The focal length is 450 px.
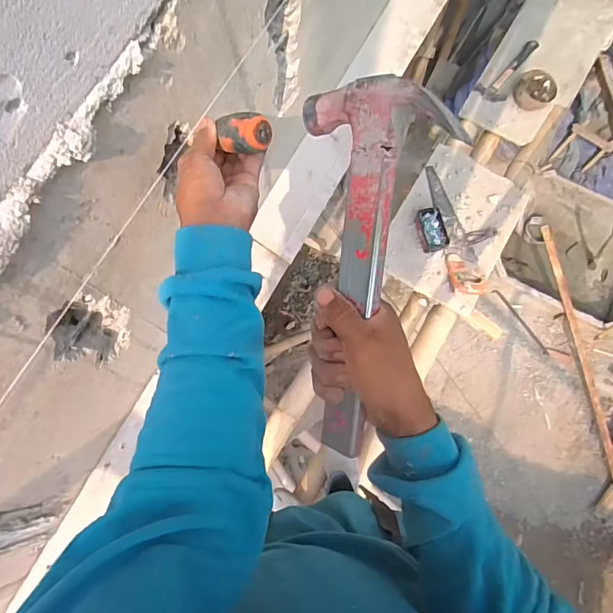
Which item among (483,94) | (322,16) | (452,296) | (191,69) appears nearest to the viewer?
(191,69)

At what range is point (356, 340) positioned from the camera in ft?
1.038

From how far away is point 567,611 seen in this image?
1.088 ft

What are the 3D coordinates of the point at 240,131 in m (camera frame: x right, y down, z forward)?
(-0.058, -0.153, 0.391)

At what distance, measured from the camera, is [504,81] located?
5.170ft

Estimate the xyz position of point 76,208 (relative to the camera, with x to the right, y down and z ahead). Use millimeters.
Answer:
(-202, -86, 392)

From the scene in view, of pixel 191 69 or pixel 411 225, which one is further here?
pixel 411 225

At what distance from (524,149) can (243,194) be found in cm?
150.2

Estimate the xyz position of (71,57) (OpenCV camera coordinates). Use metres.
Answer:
(-0.171, -0.180, 0.323)

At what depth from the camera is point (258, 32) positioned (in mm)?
511

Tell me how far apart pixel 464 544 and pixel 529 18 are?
1.959m

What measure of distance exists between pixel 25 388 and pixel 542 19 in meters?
1.983

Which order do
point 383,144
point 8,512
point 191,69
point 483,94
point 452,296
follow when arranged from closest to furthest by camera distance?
point 383,144 → point 191,69 → point 8,512 → point 452,296 → point 483,94

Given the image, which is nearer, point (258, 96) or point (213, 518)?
point (213, 518)

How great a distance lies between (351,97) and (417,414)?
23.3 centimetres

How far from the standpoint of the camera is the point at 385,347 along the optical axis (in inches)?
12.70

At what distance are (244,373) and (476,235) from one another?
1.299 m

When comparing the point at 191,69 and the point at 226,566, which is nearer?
the point at 226,566

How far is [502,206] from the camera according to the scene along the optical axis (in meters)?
1.466

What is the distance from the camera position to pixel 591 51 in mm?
1608

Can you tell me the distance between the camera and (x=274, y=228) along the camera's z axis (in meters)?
0.768

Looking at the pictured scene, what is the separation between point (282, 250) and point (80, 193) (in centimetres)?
41.8

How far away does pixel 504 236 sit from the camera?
147.0 centimetres
